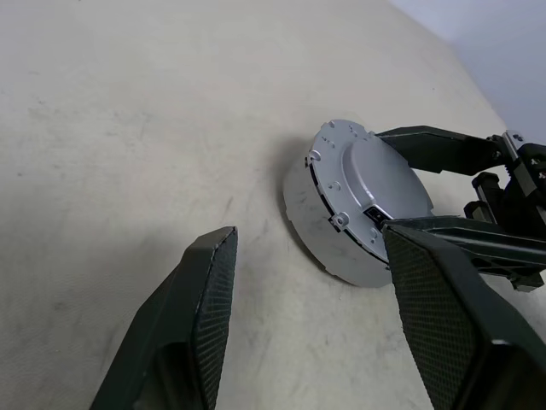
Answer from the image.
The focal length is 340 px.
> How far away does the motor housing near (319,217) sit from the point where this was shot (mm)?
151
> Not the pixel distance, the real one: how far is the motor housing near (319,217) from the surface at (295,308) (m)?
0.042
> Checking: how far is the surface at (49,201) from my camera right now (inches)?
4.8
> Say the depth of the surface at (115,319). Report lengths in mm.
111
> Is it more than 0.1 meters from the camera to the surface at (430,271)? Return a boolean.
false
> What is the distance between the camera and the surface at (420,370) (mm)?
78
